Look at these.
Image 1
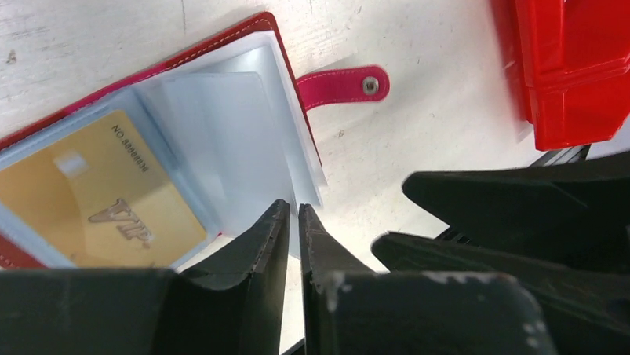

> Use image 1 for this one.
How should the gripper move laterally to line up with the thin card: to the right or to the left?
left
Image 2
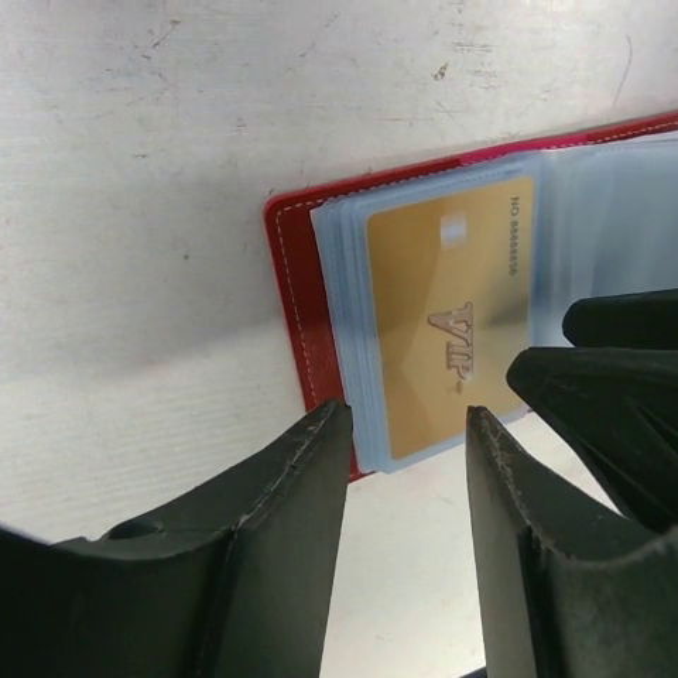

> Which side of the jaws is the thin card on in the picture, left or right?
right
